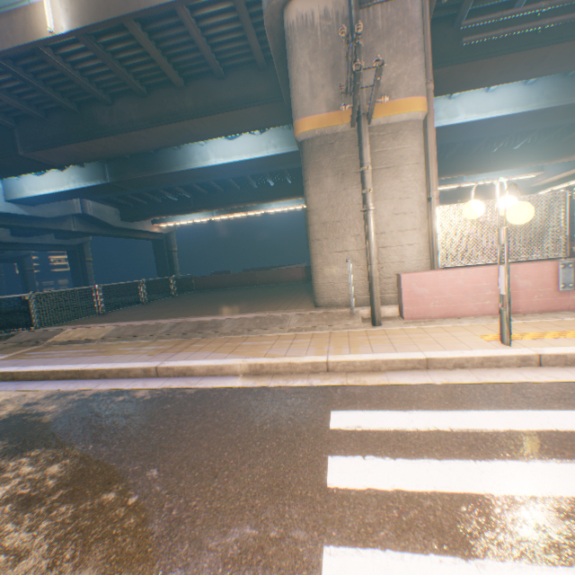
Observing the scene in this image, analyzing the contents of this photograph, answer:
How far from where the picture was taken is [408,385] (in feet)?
12.0

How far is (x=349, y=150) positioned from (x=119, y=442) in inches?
293

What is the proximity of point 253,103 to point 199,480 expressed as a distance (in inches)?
509

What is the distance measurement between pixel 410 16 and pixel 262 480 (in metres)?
9.53

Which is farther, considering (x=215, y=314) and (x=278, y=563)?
(x=215, y=314)

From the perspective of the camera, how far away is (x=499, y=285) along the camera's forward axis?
4203mm

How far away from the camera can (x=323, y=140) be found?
290 inches

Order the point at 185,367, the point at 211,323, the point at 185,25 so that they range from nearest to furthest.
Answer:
the point at 185,367 < the point at 211,323 < the point at 185,25

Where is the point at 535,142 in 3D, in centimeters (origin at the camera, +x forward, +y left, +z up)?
(2405, -2078, 1214)

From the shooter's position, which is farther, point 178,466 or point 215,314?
point 215,314

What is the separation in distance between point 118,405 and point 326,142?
7.16 meters

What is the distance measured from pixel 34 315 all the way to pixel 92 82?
9.60m

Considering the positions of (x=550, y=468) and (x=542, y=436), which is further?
(x=542, y=436)

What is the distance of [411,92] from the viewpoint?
22.5ft

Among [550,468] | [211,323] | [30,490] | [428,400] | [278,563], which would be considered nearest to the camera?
[278,563]

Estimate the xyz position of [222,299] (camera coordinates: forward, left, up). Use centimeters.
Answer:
(1224, 277, -52)

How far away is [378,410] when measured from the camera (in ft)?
10.4

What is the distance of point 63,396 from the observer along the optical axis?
14.5 feet

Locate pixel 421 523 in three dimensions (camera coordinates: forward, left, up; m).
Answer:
(1.82, -0.85, -1.49)

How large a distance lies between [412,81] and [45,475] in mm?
9421

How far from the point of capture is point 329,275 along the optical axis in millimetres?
7711

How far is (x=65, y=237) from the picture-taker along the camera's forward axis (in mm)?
39844

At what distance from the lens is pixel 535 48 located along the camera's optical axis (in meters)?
9.77
